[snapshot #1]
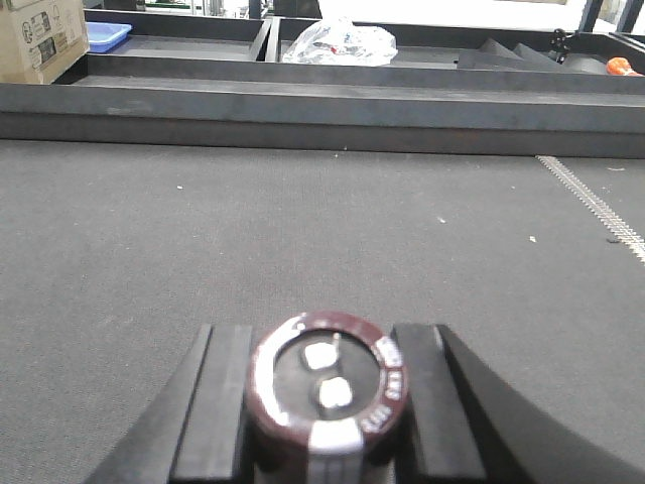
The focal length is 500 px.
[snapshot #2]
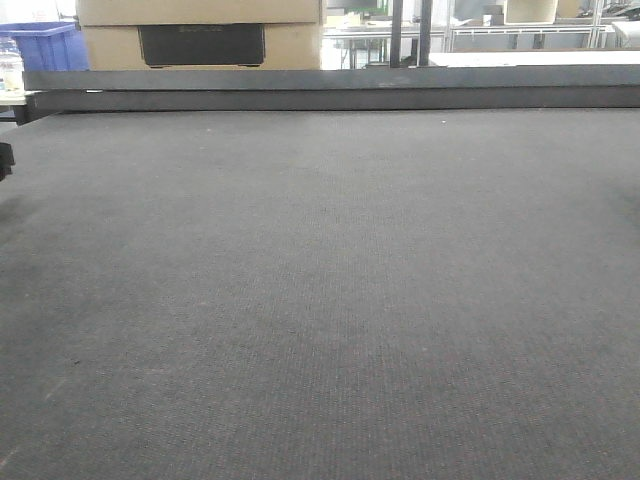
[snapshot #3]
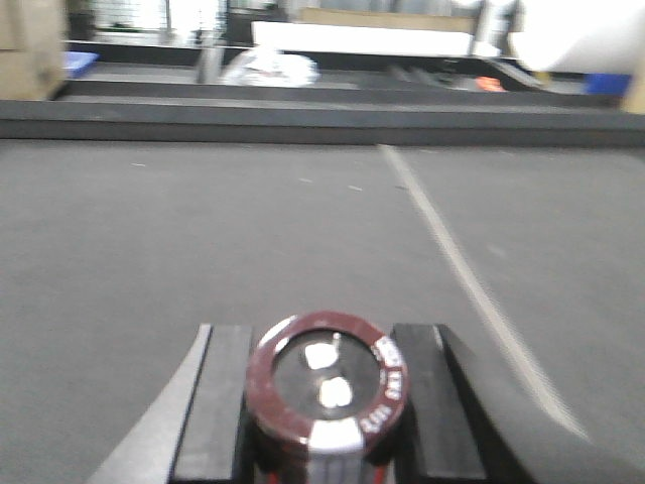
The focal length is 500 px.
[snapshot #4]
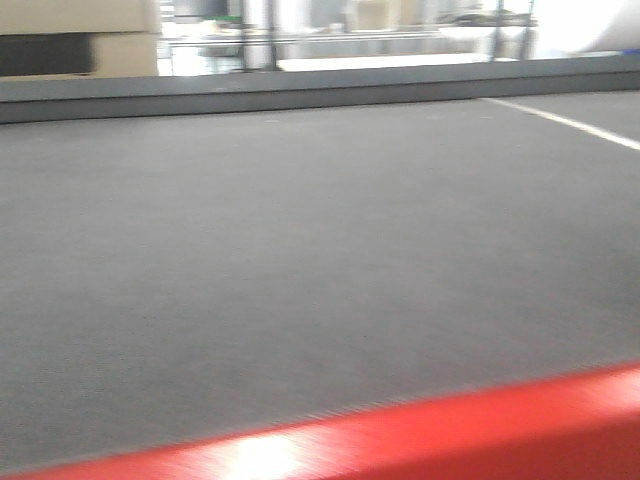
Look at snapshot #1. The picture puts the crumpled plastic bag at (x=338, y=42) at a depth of 52.5 inches.
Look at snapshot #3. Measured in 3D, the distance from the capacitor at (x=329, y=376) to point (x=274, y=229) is 26.0 inches.
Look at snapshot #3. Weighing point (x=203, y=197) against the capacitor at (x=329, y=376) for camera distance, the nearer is the capacitor at (x=329, y=376).
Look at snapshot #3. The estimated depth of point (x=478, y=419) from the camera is 3.4 inches.
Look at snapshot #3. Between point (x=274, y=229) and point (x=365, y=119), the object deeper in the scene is point (x=365, y=119).
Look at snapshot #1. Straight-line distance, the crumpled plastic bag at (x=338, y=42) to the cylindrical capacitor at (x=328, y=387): 53.1 inches.
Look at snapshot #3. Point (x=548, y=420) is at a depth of 3.3 inches.
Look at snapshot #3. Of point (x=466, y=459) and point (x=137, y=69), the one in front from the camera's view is point (x=466, y=459).
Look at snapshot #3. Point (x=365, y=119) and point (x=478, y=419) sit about 39.9 inches from each other.
